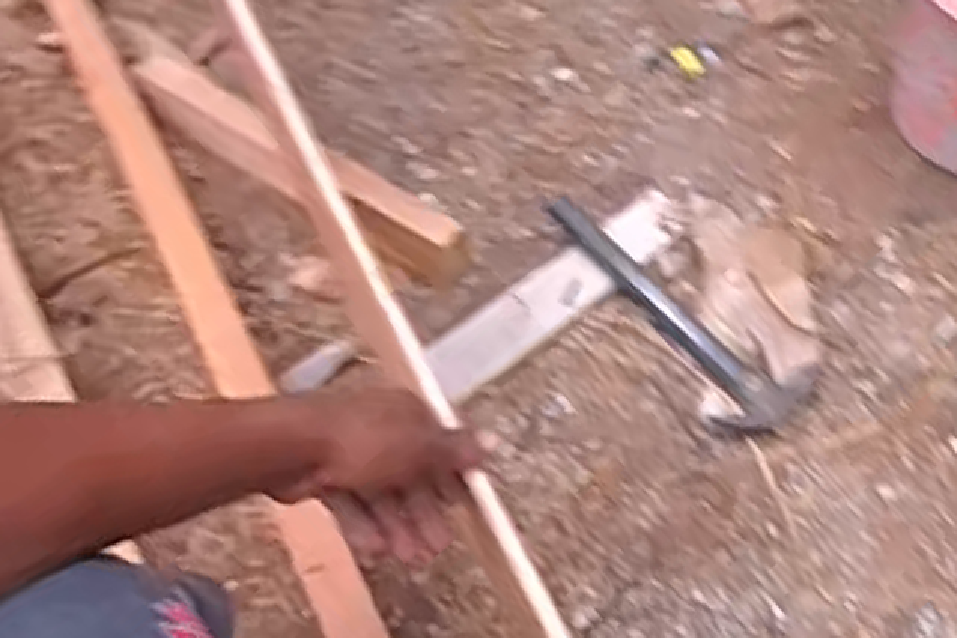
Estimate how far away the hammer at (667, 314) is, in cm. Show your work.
Edges: (546, 208), (809, 393)
Actual size parallel to the image plane ≈ 27.9 cm
Apparent size = √((809 − 546)² + (393 − 208)²) = 322 px
Focal length ≈ 1080 px
Depth = focal length × actual size / apparent size = 1080 × 27.9 / 322 = 93.6 cm
